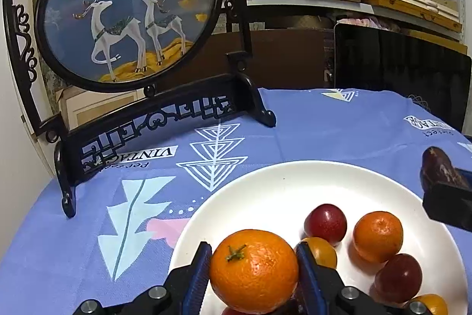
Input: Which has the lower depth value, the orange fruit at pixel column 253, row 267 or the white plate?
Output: The orange fruit.
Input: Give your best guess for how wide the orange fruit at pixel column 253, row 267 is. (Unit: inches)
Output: Approximately 1.6 in.
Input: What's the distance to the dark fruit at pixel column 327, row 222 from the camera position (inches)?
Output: Approximately 7.3 in.
